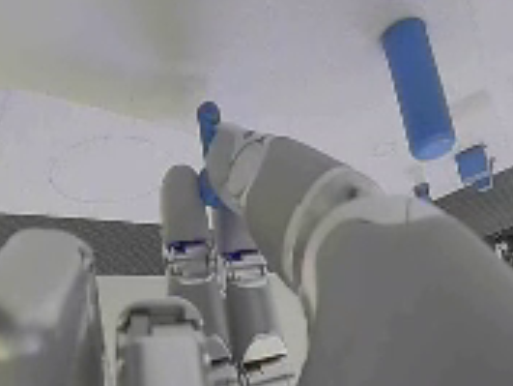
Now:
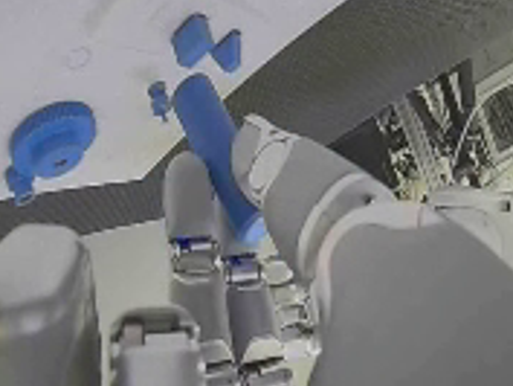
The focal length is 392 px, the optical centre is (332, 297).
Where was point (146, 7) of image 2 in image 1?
[459, 128]
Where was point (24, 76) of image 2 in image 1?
[344, 148]
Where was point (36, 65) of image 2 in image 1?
[358, 143]
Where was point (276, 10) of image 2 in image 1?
out of view
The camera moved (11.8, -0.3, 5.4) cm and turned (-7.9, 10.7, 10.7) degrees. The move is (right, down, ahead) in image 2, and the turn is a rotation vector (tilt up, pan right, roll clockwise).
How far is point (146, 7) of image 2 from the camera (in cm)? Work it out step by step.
Match in image 1: (459, 128)
Lens distortion: too large to triangulate
Depth by eye ≈ 17.5 cm
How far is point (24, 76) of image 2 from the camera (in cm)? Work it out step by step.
Match in image 1: (344, 148)
Lens distortion: too large to triangulate
Depth by eye ≈ 16.3 cm
